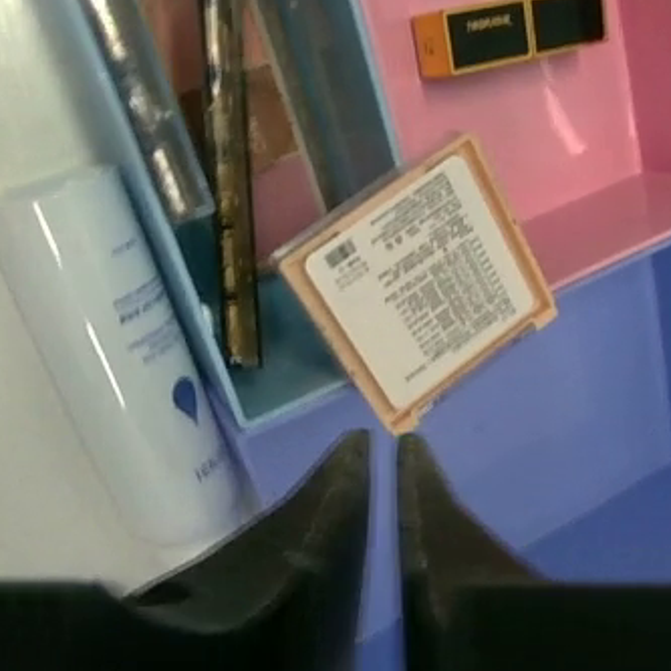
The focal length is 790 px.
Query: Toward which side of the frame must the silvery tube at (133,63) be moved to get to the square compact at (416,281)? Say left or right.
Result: Right
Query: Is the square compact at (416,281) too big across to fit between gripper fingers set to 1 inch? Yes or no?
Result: Yes
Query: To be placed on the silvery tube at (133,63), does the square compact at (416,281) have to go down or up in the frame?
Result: Up
